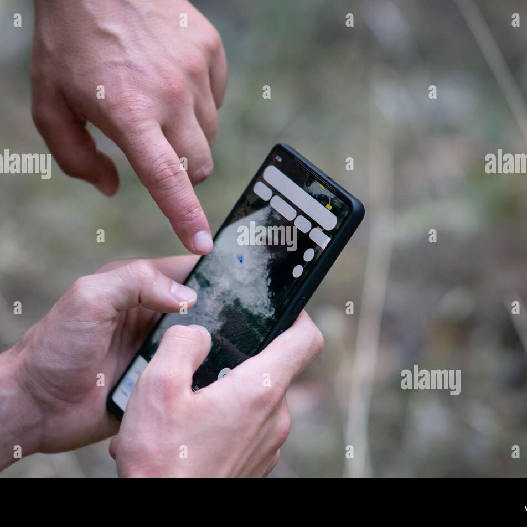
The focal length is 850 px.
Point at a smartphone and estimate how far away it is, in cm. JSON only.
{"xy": [259, 267], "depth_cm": 41.1}
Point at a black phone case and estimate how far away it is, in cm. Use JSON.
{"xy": [316, 268], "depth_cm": 39.8}
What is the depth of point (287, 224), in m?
0.41
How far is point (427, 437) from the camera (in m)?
0.56
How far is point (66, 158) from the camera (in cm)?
44.9
